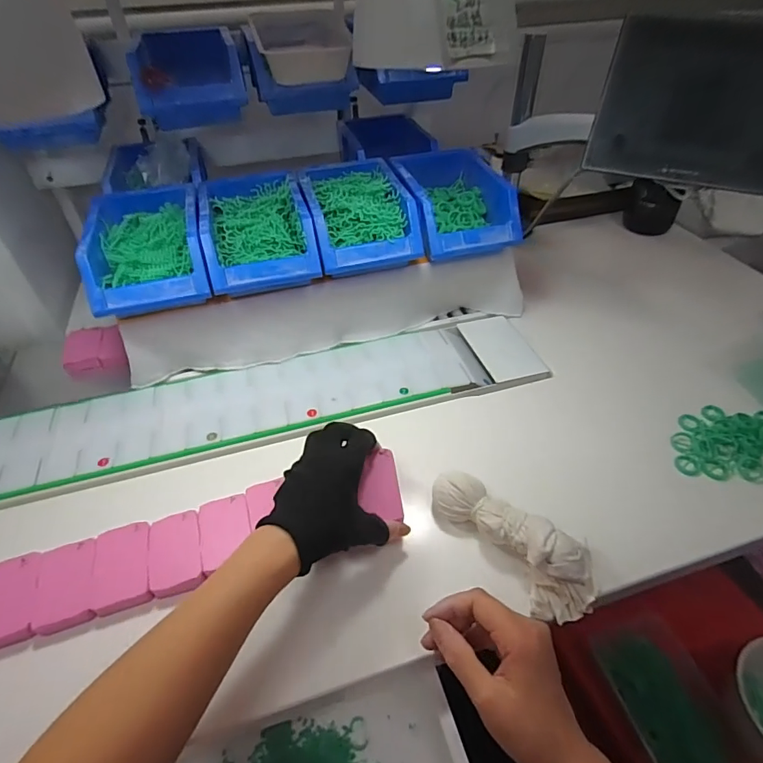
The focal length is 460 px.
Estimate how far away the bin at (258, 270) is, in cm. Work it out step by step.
Endpoints: (246, 176), (268, 291)
Actual size ≈ 14.5 cm
Size in pixels = √((268 - 246)² + (291 - 176)²) = 117 px
Distance from the camera = focal length × actual size / size in pixels = 460 × 14.5 / 117 = 57.0 cm
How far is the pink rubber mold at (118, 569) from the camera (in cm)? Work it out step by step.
Endpoints: (119, 527), (122, 610)
Actual size ≈ 7.4 cm
Size in pixels = √((122 - 119)² + (610 - 527)²) = 83 px
Distance from the camera = focal length × actual size / size in pixels = 460 × 7.4 / 83 = 41.0 cm
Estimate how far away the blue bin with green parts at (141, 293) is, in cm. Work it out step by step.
Endpoints: (76, 263), (200, 242)
Actual size ≈ 14.9 cm
Size in pixels = √((200 - 76)² + (263 - 242)²) = 126 px
Distance from the camera = focal length × actual size / size in pixels = 460 × 14.9 / 126 = 54.4 cm
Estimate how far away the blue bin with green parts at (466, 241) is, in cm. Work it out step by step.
Endpoints: (390, 160), (520, 242)
Actual size ≈ 20.6 cm
Size in pixels = √((520 - 390)² + (242 - 160)²) = 154 px
Distance from the camera = focal length × actual size / size in pixels = 460 × 20.6 / 154 = 61.5 cm
